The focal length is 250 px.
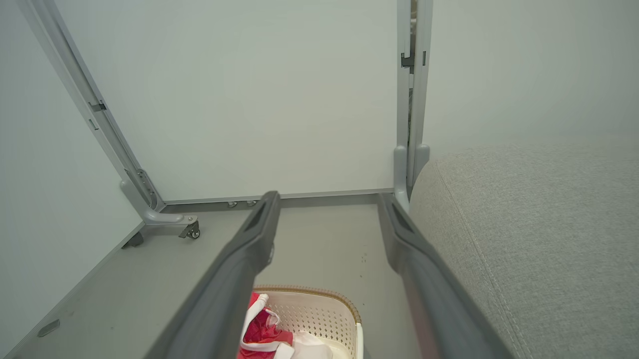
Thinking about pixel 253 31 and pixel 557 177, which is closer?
pixel 557 177

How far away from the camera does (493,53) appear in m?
0.610

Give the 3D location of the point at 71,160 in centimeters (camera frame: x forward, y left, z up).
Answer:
(68.0, 71.4, 5.2)

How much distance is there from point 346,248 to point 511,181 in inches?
19.45

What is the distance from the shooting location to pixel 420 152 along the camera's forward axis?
2.503ft

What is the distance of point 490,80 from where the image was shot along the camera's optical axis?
0.642 metres

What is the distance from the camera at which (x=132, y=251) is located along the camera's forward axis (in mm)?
906

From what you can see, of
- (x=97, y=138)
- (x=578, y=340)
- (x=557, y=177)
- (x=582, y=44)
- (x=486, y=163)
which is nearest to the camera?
(x=578, y=340)

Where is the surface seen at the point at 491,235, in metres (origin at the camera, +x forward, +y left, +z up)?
(0.297, -0.213, -0.070)

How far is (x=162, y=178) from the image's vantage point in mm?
961

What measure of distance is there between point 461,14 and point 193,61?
0.729 meters

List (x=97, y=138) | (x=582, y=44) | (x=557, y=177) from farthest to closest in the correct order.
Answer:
(x=97, y=138) > (x=582, y=44) > (x=557, y=177)

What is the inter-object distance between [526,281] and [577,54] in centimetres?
70.0

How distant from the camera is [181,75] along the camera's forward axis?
0.737m

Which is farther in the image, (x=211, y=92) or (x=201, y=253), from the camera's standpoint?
(x=201, y=253)

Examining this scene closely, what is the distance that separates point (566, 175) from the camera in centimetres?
32.9

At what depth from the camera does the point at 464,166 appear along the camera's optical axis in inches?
16.79

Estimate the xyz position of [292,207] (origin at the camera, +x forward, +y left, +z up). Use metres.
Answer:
(0.978, 0.105, -0.115)

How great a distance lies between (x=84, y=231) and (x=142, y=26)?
0.625 m

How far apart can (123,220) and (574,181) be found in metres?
1.151

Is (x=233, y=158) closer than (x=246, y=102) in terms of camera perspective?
No

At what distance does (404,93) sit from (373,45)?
0.156 m

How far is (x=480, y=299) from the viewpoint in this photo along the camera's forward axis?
0.847ft
